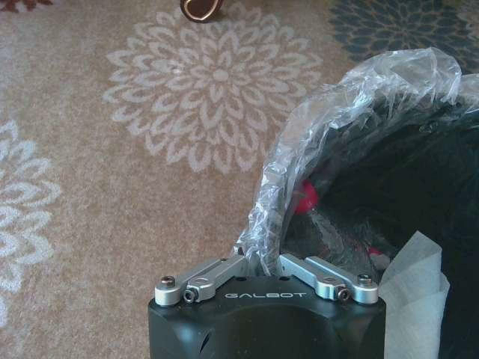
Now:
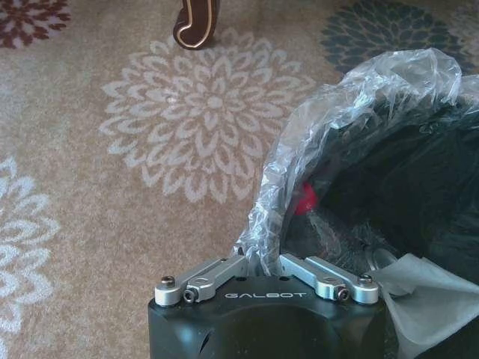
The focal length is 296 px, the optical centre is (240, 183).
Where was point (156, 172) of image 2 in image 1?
[160, 141]
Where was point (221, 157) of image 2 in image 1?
[225, 129]
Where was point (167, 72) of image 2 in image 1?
[173, 43]
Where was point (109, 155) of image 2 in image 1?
[113, 123]
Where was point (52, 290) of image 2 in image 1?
[52, 252]
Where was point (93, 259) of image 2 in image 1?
[94, 224]
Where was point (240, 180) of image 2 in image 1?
[244, 152]
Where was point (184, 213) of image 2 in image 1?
[187, 182]
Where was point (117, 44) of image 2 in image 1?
[122, 13]
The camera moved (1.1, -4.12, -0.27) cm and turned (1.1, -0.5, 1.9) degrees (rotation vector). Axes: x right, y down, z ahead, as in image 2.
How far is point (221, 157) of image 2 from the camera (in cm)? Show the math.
Match in image 1: (225, 129)
Lens distortion: small
Without the rotation = (225, 129) rotated by (-1.1, 0.5, -1.9) degrees = (226, 135)
Shift in y = 135 - 157 = -22 px
Pixels from centre = 135 - 183 = -48 px
Depth = (focal length * move down - pixels from centre * move ahead) / shift = (296 * (-4.12) - (-48) * (-0.27)) / (-22) = (-1219.52 - 12.96) / (-22) = -1232.48 / (-22) = 56.0 cm
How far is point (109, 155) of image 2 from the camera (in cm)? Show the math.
Match in image 1: (113, 123)
Lens distortion: small
Without the rotation = (113, 123) rotated by (-1.1, 0.5, -1.9) degrees = (115, 133)
Shift in y = 133 - 155 = -22 px
Pixels from centre = 133 - 183 = -50 px
Depth = (focal length * move down - pixels from centre * move ahead) / shift = (296 * (-4.12) - (-50) * (-0.27)) / (-22) = (-1219.52 - 13.5) / (-22) = -1233.02 / (-22) = 56.0 cm
